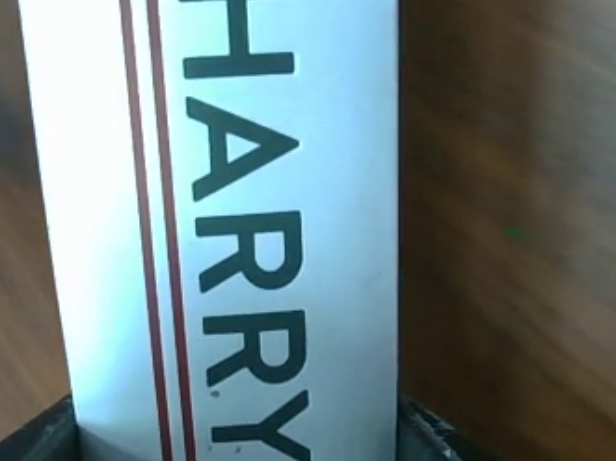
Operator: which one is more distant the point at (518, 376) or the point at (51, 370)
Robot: The point at (51, 370) is farther.
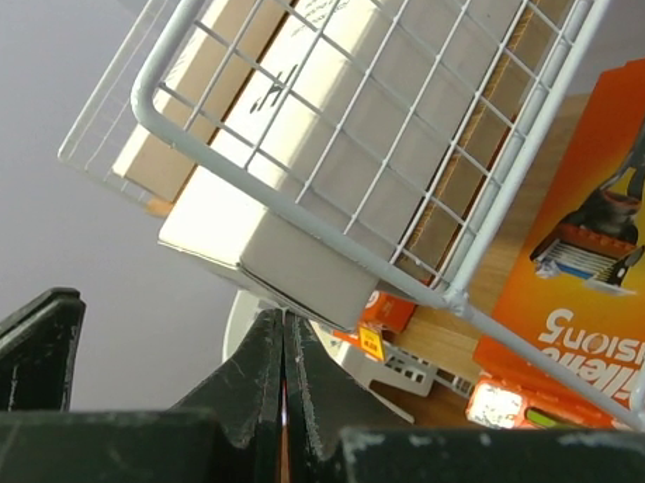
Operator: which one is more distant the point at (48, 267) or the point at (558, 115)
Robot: The point at (48, 267) is farther.
